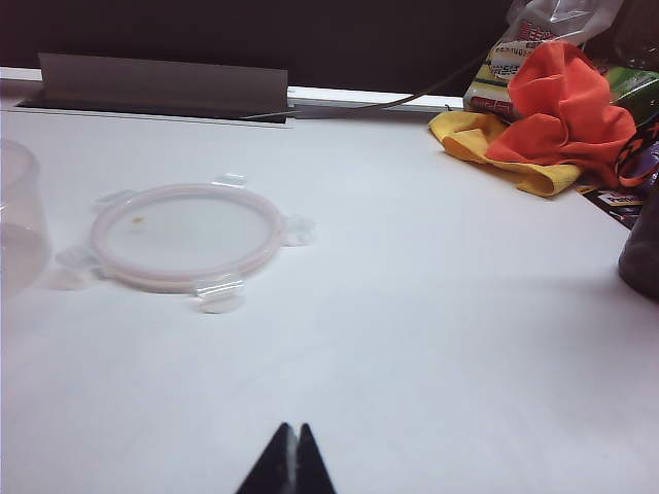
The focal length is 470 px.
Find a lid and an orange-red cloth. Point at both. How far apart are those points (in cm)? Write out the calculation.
Lid: pixel (166, 239), depth ~ 39.3 cm
Orange-red cloth: pixel (570, 124), depth ~ 57.5 cm
Gap in the image plane ~ 45.2 cm
Depth gap = 57.5 - 39.3 = 18.2 cm
Distance = sqrt(gap in the image plane**2 + depth gap**2) = sqrt(45.2**2 + 18.2**2) = 48.7 cm
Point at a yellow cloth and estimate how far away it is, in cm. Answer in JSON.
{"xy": [465, 133], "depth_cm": 64.3}
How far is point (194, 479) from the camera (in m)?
0.225
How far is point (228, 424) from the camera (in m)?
0.252
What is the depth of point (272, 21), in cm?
71.2
